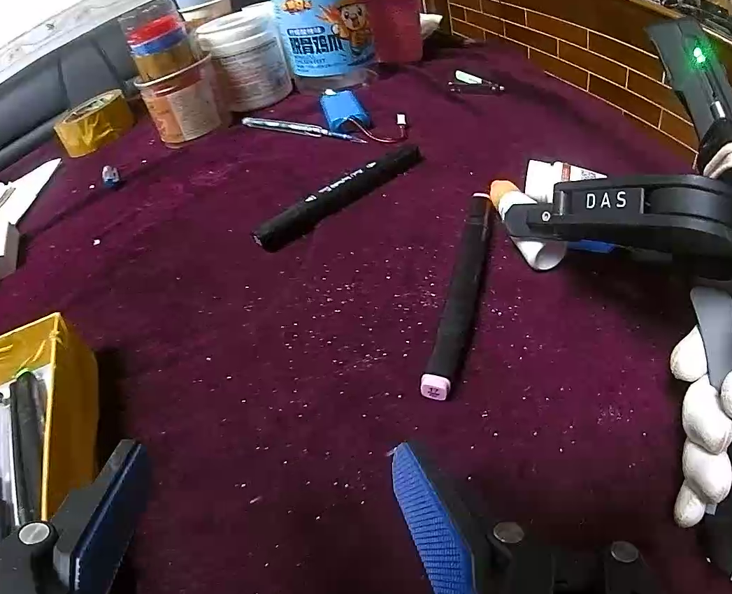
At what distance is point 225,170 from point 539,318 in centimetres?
27.2

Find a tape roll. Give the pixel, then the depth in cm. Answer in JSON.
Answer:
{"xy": [93, 124], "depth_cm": 42.8}

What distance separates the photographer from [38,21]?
3.183 ft

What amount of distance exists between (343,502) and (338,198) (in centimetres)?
19.2

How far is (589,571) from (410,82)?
453 mm

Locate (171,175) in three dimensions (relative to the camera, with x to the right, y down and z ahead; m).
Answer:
(-0.172, -0.116, 0.355)

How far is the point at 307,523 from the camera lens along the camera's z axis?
0.507 feet

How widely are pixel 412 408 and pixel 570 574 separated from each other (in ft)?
0.395

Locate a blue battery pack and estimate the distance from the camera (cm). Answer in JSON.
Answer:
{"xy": [345, 112], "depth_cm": 35.7}

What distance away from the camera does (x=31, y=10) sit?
3.042ft

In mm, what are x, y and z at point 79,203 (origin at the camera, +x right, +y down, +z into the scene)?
(-276, -100, 351)

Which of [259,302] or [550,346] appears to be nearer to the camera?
[550,346]

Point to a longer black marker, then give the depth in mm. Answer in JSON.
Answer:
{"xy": [337, 197], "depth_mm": 282}

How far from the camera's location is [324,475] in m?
0.168

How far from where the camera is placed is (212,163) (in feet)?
1.172

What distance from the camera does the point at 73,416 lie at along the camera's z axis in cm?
16.6

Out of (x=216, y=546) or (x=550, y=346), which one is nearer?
(x=216, y=546)

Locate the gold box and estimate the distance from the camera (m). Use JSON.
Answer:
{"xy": [68, 379], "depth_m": 0.174}

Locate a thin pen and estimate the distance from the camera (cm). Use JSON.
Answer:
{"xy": [292, 127], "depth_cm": 36.9}

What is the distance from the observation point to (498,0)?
0.922 m

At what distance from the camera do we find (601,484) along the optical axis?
15.3 centimetres

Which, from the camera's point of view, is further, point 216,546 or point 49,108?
point 49,108
